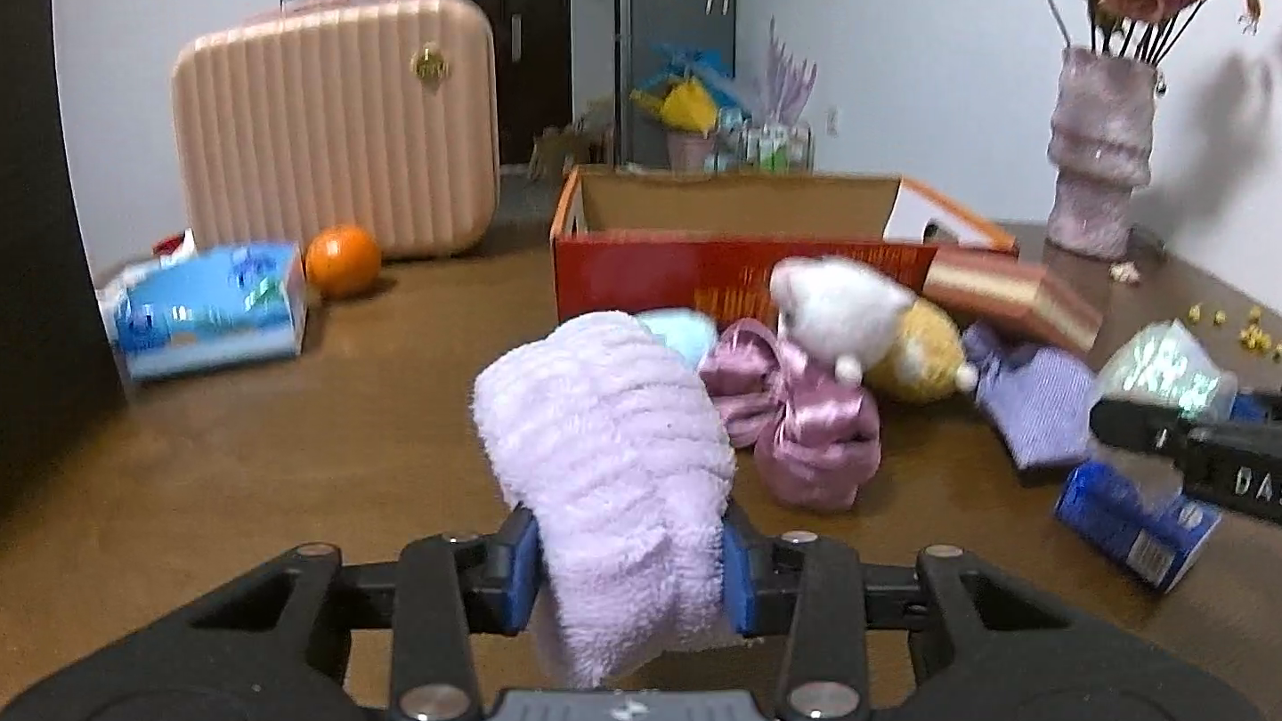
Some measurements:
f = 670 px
need distance the fluffy lilac towel at (598, 431) to the mauve satin bow at (811, 431)
About 145 mm apart.
Judging by the image, how wide do you think the fluffy lilac towel at (598, 431) is?
Close to 45 mm.
To grasp the mauve satin bow at (811, 431), what opening width is needed?
Somewhere near 54 mm.
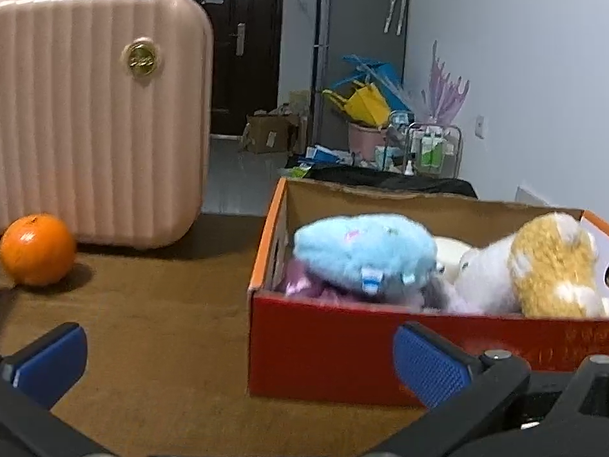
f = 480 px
need distance the light blue plush at (378, 255) to the yellow plush at (553, 255)
About 118 mm apart.
